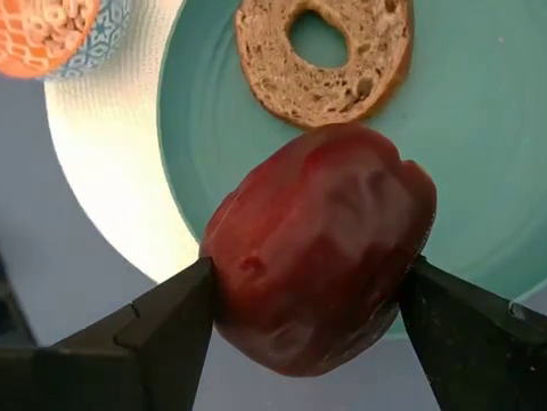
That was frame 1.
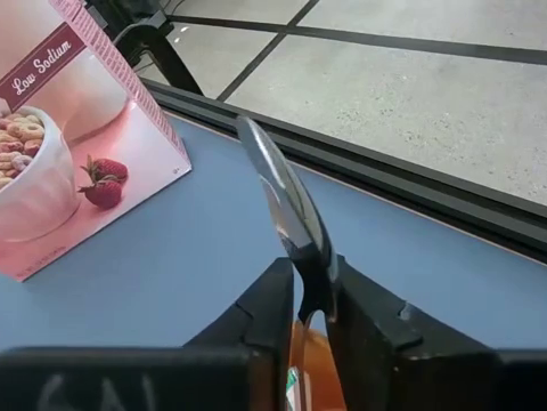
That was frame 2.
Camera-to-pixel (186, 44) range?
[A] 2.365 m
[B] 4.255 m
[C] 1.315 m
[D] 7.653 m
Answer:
A
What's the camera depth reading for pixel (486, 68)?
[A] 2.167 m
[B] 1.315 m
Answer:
B
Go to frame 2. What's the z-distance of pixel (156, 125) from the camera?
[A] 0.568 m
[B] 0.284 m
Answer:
B
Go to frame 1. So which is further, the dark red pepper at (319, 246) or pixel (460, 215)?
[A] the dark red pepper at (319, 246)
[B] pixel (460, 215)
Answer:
B
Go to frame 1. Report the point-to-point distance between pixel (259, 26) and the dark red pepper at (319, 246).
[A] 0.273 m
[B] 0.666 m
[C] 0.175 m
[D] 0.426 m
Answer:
C
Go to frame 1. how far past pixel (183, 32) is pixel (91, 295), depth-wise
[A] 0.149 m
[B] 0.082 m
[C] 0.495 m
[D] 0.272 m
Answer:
B
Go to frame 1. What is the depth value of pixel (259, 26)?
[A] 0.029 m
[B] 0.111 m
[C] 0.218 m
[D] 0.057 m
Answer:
C
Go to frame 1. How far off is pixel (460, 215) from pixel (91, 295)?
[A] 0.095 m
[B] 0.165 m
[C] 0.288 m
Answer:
C
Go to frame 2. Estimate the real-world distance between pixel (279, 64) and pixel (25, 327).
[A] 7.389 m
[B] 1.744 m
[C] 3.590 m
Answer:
B
